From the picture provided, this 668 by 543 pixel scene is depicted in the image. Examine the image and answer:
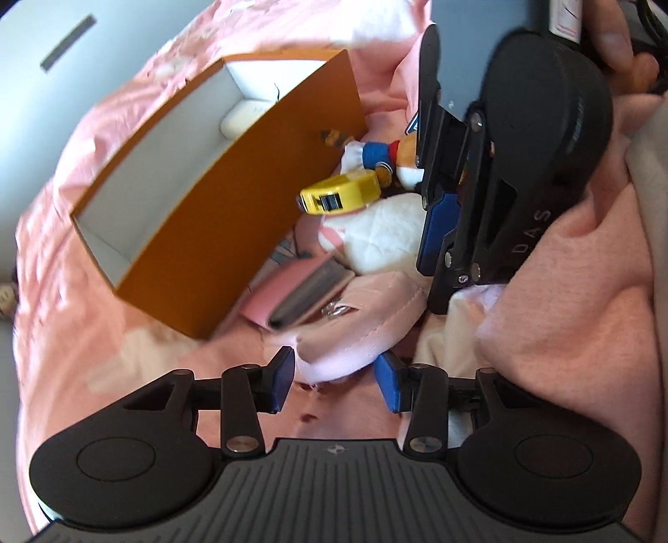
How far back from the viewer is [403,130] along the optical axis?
28.3 centimetres

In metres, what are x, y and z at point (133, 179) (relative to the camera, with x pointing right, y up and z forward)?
(-0.260, 0.131, 0.331)

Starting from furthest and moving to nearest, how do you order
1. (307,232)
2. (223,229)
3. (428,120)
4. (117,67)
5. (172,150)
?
(117,67)
(172,150)
(307,232)
(223,229)
(428,120)

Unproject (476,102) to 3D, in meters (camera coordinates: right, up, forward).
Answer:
(0.047, 0.058, 0.082)

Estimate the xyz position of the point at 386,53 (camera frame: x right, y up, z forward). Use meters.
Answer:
(0.062, 0.268, 0.294)

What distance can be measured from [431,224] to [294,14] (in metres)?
0.415

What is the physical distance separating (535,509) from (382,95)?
0.384 metres

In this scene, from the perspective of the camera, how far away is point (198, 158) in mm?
397

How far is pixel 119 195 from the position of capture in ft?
1.062

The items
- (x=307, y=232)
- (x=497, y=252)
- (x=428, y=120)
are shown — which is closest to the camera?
(x=497, y=252)

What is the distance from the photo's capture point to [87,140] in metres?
0.515

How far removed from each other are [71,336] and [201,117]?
1.090 feet

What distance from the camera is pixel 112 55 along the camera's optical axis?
1231 millimetres

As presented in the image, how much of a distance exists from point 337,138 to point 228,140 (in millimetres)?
237

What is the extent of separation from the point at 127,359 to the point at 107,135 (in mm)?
596

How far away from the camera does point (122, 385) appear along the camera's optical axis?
0.709 ft

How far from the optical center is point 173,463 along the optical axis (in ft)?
0.162

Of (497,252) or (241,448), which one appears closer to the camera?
(241,448)

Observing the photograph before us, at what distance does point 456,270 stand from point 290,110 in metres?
0.201

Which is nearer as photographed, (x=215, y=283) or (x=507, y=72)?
(x=507, y=72)

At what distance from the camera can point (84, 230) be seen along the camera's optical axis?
0.896 ft

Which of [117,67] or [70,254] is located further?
[117,67]

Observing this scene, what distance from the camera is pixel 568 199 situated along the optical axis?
6.1 centimetres
